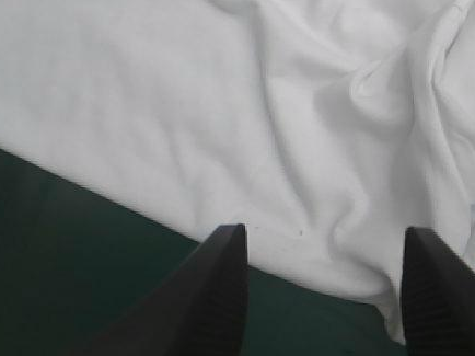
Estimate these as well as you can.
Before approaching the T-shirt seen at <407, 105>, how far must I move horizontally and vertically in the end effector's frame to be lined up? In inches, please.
1.8 inches to the right / 0.8 inches down

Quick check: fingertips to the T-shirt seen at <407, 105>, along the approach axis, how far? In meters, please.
0.172 meters

